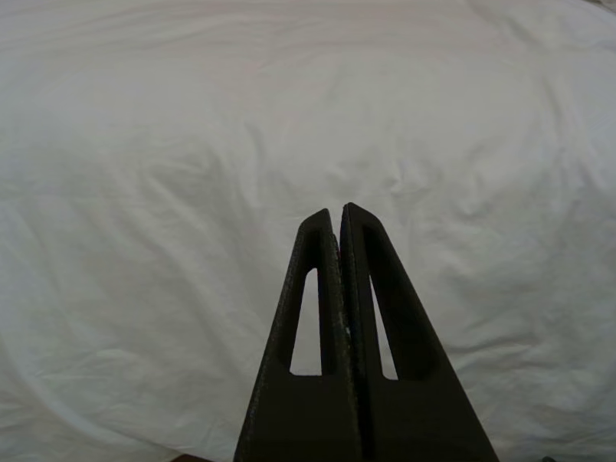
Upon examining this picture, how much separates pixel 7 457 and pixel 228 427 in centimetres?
26.9

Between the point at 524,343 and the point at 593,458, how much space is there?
166 millimetres

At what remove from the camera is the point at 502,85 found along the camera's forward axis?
51.3cm

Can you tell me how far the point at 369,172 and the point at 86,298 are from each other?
0.986 feet

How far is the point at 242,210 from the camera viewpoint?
467 mm

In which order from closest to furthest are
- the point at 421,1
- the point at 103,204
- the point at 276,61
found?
the point at 103,204 → the point at 276,61 → the point at 421,1

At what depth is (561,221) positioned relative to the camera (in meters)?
0.457

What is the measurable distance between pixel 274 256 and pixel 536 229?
241mm

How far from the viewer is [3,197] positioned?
470 millimetres

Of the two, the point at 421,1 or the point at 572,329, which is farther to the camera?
the point at 421,1

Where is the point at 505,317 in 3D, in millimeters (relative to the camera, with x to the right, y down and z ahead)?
(190, 84, 484)

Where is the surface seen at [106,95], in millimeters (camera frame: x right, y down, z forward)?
(-202, -135, 496)

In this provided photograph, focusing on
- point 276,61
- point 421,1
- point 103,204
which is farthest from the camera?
point 421,1

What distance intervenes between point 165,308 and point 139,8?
0.516 m

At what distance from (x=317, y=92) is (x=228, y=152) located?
0.381 feet

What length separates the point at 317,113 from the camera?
1.616 feet

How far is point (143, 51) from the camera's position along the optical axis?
57.2cm

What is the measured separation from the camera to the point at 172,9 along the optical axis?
75.7 centimetres

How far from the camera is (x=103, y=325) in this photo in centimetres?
48.7

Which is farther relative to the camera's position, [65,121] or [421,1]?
[421,1]

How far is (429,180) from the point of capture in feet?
1.535

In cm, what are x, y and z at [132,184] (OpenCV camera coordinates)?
(-16.5, -4.4, 46.6)

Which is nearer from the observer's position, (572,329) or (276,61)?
(572,329)
